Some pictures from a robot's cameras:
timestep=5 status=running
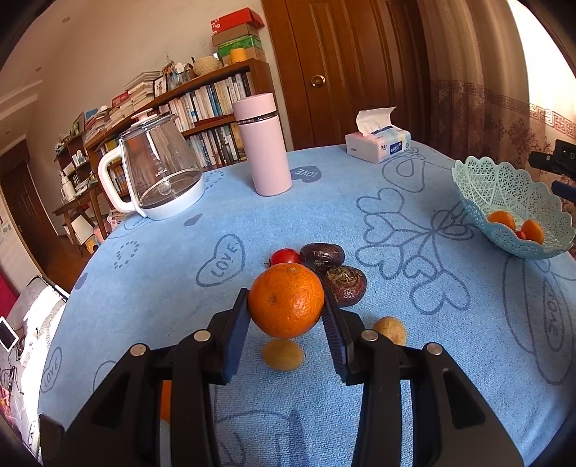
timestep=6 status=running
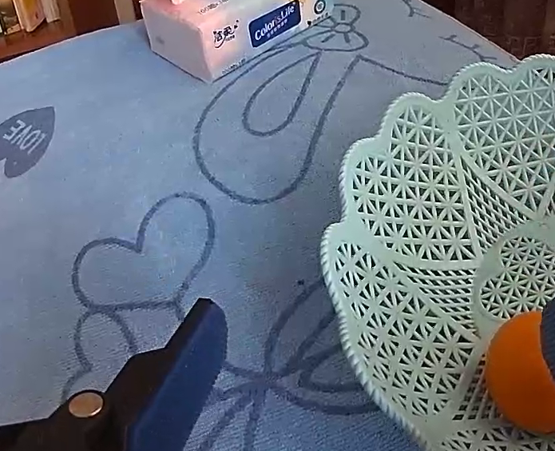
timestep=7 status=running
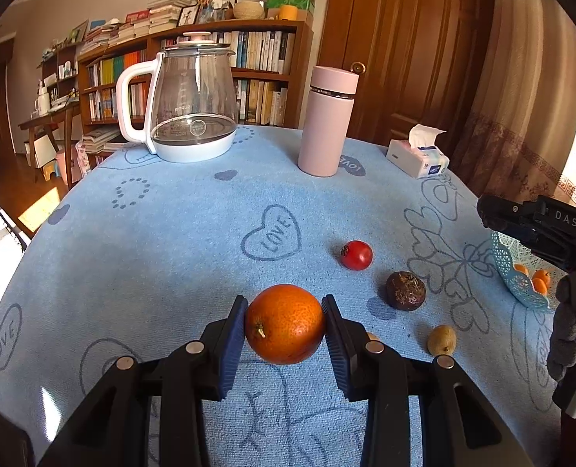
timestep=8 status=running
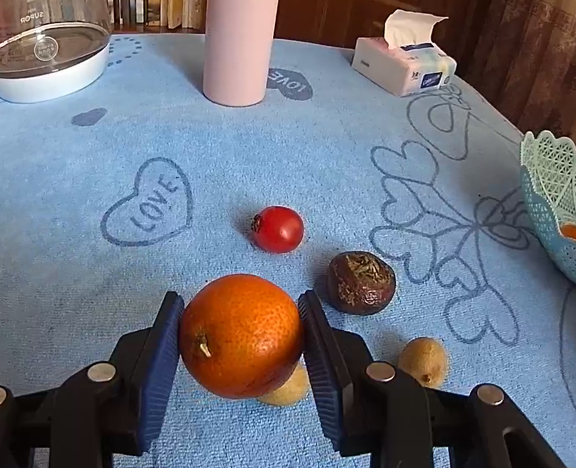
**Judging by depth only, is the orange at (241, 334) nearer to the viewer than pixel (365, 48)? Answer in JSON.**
{"estimate": true}

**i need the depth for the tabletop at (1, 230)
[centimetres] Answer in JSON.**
{"estimate_cm": 18.8}

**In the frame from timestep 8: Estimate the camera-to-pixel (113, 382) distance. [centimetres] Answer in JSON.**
{"estimate_cm": 7.0}

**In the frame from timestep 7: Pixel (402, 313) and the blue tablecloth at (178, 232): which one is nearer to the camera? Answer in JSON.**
{"estimate": "pixel (402, 313)"}

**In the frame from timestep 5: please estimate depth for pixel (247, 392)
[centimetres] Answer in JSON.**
{"estimate_cm": 13.1}

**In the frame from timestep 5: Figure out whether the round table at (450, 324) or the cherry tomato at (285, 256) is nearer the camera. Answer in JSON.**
{"estimate": "round table"}

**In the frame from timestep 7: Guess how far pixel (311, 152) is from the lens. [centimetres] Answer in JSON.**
{"estimate_cm": 34.0}

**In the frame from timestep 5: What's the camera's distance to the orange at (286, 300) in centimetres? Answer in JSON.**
{"estimate_cm": 10.0}

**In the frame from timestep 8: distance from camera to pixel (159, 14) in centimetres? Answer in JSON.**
{"estimate_cm": 95.8}

